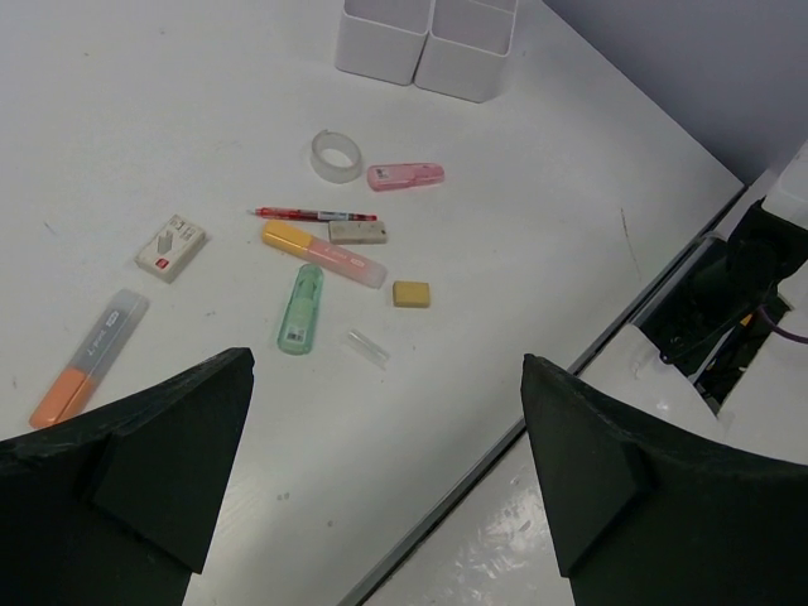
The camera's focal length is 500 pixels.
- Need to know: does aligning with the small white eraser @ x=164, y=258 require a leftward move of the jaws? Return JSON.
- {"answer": true}
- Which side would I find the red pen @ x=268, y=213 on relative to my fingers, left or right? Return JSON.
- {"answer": "left"}
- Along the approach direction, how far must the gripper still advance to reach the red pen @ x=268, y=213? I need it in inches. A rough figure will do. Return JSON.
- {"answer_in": 11}
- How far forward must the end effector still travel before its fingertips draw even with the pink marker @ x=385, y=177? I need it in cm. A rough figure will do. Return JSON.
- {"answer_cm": 34}
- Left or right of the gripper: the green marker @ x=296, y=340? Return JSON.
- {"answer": "left"}
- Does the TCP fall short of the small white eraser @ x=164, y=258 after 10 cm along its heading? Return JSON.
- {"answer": true}
